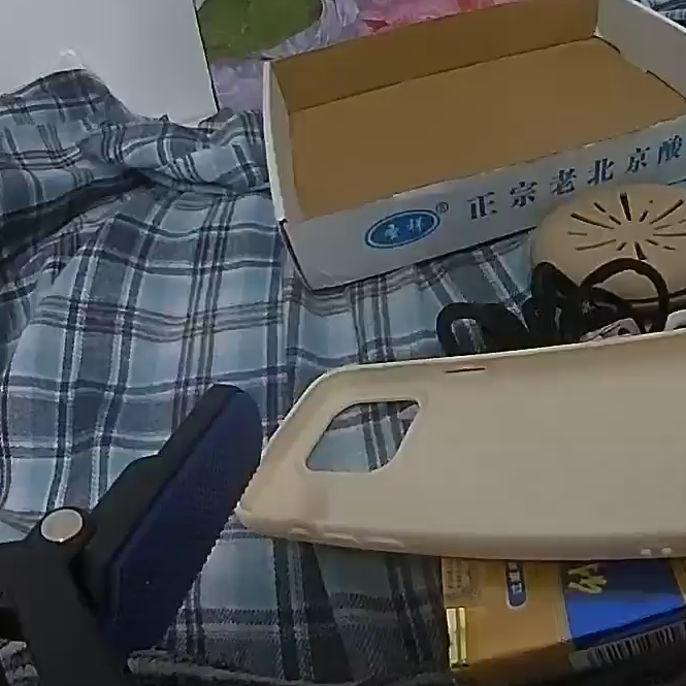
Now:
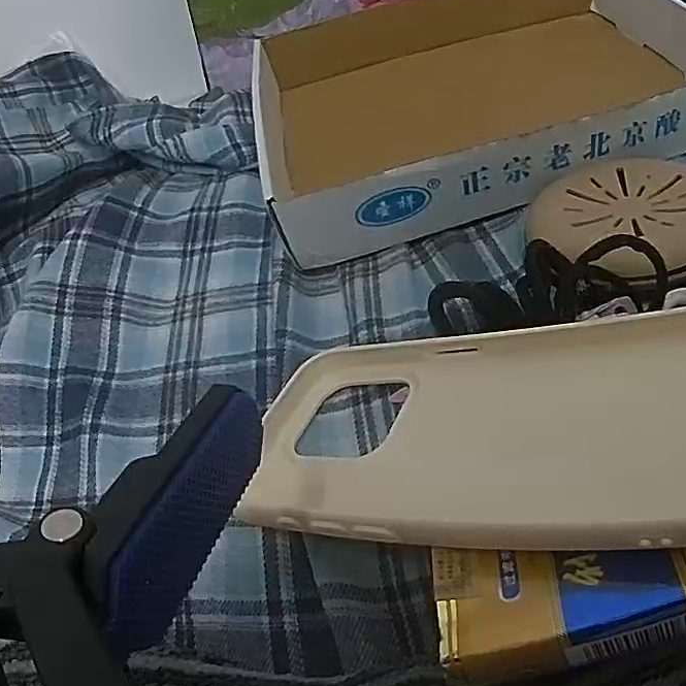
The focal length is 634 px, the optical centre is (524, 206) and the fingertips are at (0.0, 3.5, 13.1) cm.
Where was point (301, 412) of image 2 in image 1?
[311, 429]
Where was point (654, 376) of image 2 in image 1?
[656, 395]
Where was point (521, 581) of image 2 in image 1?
[527, 589]
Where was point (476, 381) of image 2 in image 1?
[483, 399]
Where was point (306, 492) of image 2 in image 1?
[315, 504]
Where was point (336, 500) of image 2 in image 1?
[344, 512]
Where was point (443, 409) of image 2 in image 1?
[451, 425]
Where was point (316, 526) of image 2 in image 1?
[327, 537]
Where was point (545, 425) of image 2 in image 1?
[550, 442]
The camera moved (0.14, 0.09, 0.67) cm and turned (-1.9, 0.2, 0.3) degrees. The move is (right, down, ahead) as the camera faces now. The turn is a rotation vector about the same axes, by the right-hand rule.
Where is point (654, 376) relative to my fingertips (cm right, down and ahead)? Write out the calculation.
Match in image 1: (656, 395)
Lens distortion: small
With the camera's turn undone = (656, 395) rotated by (1.9, -0.2, -0.3) degrees = (653, 372)
Shift in y = 372 − 376 = -4 px, too small to triangulate
Depth by eye ≈ 15.4 cm
Right of the camera ≈ 3.3 cm
Down from the camera ≈ 4.3 cm
From the fingertips = (right, down, depth) − fingertips = (3.3, 4.3, 15.4) − (0.0, 3.5, 13.1) = (3.3, 0.8, 2.3) cm
Would closing now pinch that exact spot? no
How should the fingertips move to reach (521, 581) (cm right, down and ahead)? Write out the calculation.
Match in image 1: (527, 589)
Lens distortion: too large to triangulate
Depth by eye ≈ 11.7 cm
Right of the camera ≈ -0.1 cm
Down from the camera ≈ 7.9 cm
From the fingertips = (right, down, depth) − fingertips = (-0.1, 7.9, 11.7) − (0.0, 3.5, 13.1) = (-0.1, 4.4, -1.4) cm
Would closing now pinch that exact spot? no
